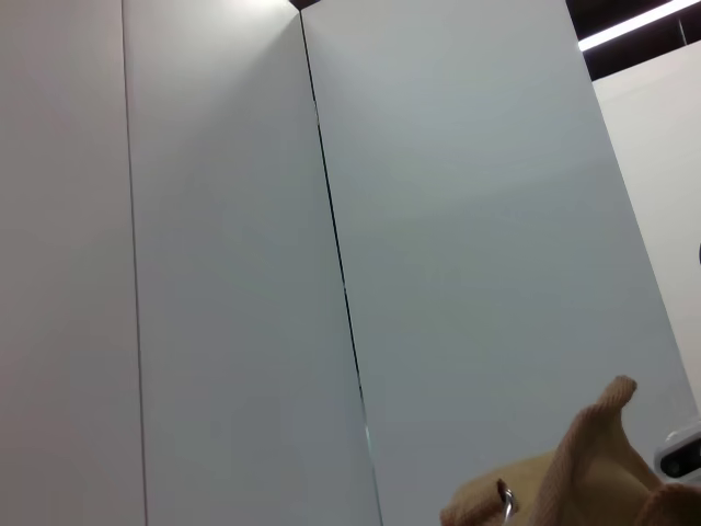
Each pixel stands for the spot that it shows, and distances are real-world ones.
Say how far the spot at pixel (92, 90) is from the spot at pixel (639, 170). Reply in plain English. It's about 270.7 centimeters.
Give me the direct distance from the spot at pixel (227, 443) to the spot at pixel (335, 162). Reply in plain English. Best guess: 52.1 centimeters.
What is the depth value of the spot at pixel (26, 296)? Reply in plain English. Around 49.0 centimeters.
Say which is nearer to the lens: the spot at pixel (154, 61) or the spot at pixel (639, 170). Reply in plain English. It's the spot at pixel (154, 61).
Which of the spot at pixel (227, 443) or the spot at pixel (428, 152) is the shorter distance from the camera? Reply in plain English. It's the spot at pixel (227, 443).
